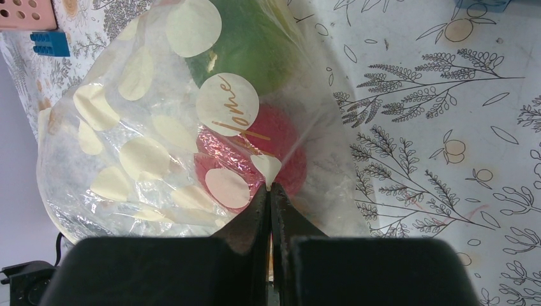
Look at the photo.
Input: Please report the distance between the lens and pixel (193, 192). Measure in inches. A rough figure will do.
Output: 6 inches
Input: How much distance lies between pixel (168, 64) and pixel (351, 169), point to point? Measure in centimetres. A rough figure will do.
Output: 13 centimetres
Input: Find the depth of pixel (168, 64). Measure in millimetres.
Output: 143 millimetres
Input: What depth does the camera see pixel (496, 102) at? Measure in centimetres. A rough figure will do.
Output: 13 centimetres
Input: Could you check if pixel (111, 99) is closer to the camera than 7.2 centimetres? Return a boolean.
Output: false
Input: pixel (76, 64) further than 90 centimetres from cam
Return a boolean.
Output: false
